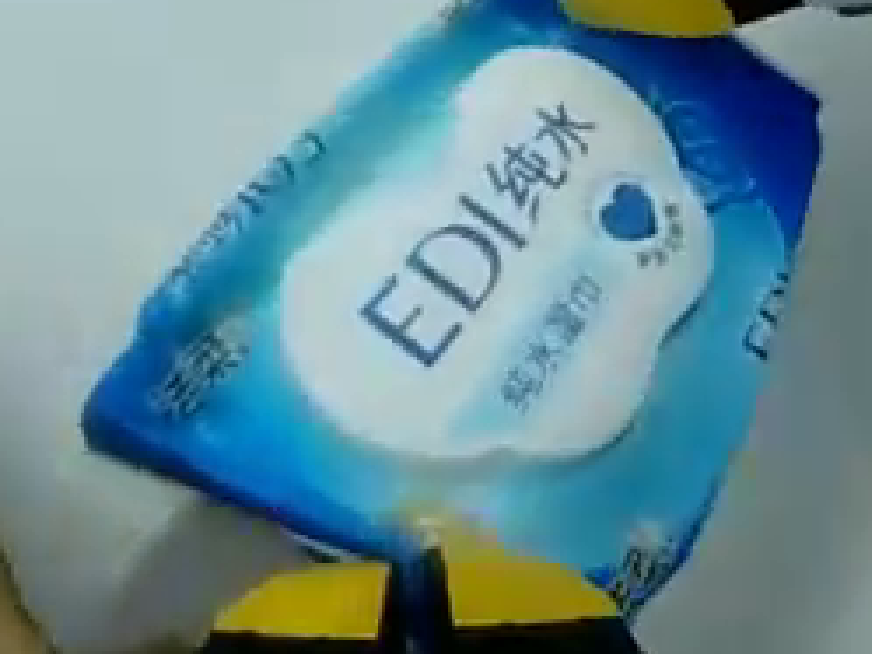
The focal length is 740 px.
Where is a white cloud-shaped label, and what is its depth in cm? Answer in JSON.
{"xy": [488, 299], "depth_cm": 15.0}
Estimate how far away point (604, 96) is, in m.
0.178
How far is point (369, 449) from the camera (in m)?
0.133
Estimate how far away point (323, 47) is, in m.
0.244
